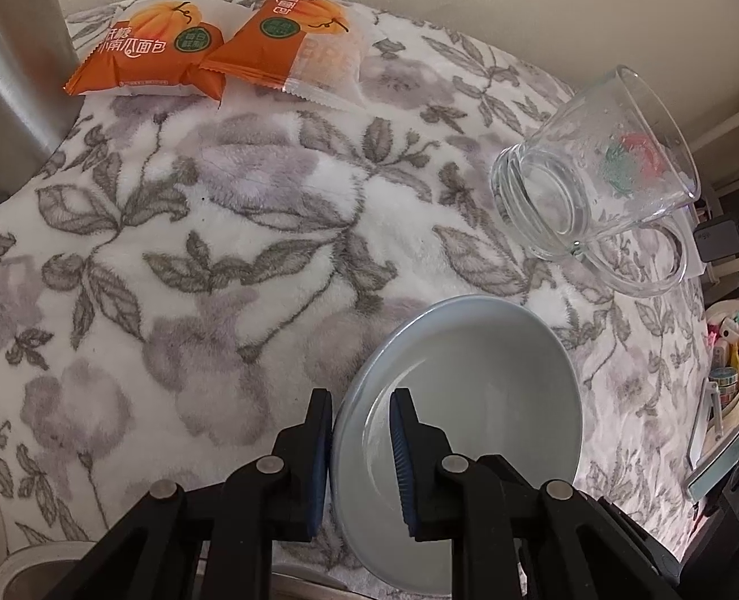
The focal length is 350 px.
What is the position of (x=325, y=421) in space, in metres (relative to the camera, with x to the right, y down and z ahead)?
(-0.013, 0.038, 0.103)

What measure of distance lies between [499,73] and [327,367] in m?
0.281

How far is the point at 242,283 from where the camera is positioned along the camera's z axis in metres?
0.147

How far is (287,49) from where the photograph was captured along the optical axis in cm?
14.0

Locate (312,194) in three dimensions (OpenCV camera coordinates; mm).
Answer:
(-27, -51, 159)

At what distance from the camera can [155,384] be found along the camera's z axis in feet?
0.418

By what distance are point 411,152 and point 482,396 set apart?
13.5 centimetres

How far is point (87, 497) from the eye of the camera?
0.337ft

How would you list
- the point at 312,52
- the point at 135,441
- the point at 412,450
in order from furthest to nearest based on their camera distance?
the point at 312,52 > the point at 135,441 > the point at 412,450

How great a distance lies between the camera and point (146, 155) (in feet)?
0.450

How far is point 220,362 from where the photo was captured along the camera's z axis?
13.8 cm

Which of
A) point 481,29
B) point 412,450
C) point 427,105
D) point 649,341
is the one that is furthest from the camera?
point 481,29

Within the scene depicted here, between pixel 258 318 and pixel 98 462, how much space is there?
0.106m

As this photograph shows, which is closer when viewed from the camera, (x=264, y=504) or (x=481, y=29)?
(x=264, y=504)

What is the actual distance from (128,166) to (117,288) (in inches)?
2.44

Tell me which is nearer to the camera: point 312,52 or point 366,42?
point 312,52

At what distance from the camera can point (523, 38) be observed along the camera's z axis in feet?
0.877

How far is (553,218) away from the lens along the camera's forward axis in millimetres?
187

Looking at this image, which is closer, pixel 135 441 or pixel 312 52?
pixel 135 441

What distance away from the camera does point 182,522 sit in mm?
59

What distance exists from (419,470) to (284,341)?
8.9 centimetres

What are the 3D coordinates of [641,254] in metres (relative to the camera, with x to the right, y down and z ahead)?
(0.260, -0.046, 0.255)

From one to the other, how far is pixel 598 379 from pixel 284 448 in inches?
8.62
